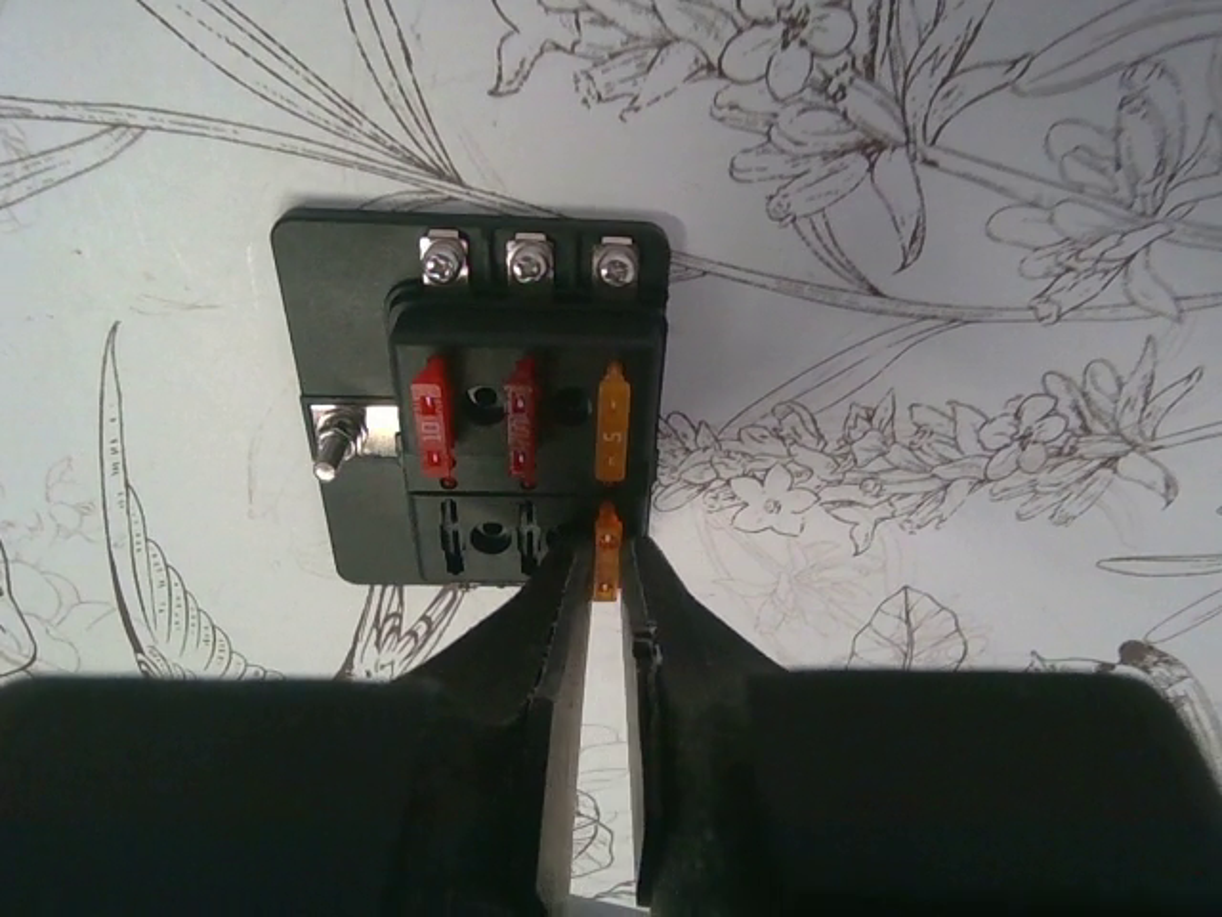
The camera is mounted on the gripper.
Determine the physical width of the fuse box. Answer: I'd say 70 mm.
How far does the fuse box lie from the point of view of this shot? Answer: That's 128 mm.
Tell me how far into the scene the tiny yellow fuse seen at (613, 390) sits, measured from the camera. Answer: Its depth is about 127 mm.
